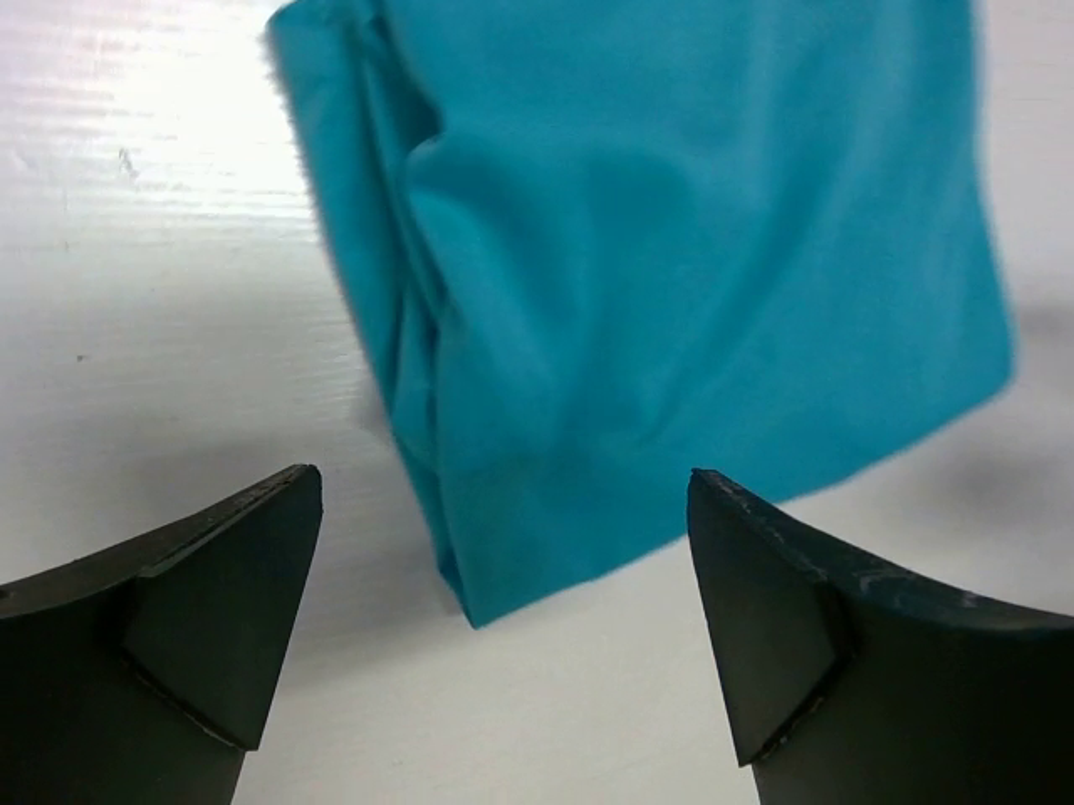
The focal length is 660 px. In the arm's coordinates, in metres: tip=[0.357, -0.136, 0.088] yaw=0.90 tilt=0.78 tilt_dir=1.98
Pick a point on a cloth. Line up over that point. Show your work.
Cloth: at (650, 242)
Going straight down, the gripper lands at: (429, 427)
Gap right in the picture ≈ 0.069 m
Gap up in the picture ≈ 0.055 m
Picture right, in the arm's axes = (cos(yaw), sin(yaw)) = (cos(0.90), sin(0.90)) = (0.622, 0.783)
Picture up, in the arm's axes = (-sin(yaw), cos(yaw)) = (-0.783, 0.622)
Move = gap right × picture right + gap up × picture up = 0.069 × (0.622, 0.783) + 0.055 × (-0.783, 0.622) = (0.000, 0.088) m
Target = tip + move = (0.357, -0.136) + (0.000, 0.088) = (0.357, -0.048) m
Length of the move = √(0.000² + 0.088²) = 0.088 m
Lined up before the move (within 0.02 m)? 0.088 ≥ 0.02, so no
